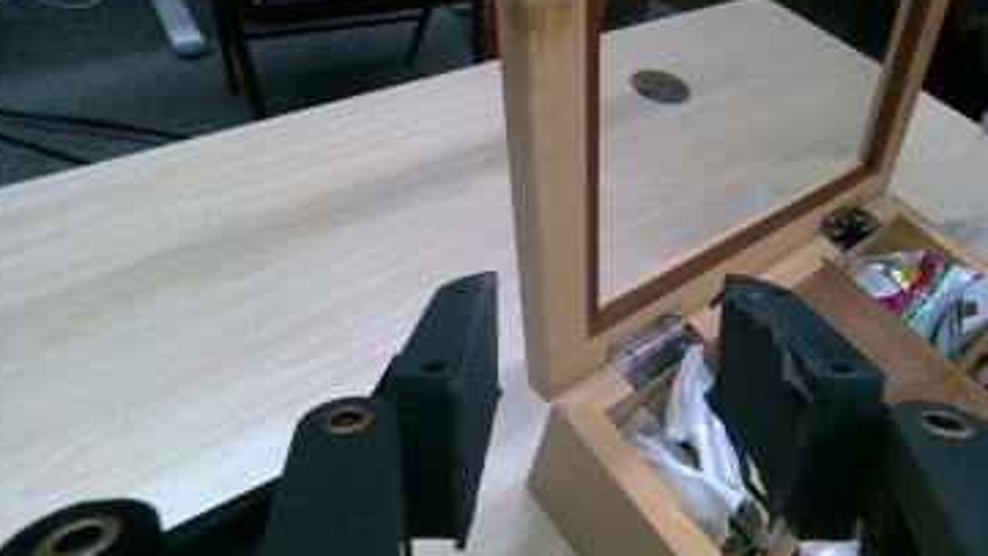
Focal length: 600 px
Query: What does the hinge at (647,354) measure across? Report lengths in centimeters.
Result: 1.7 cm
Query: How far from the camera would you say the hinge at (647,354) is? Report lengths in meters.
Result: 0.218 m
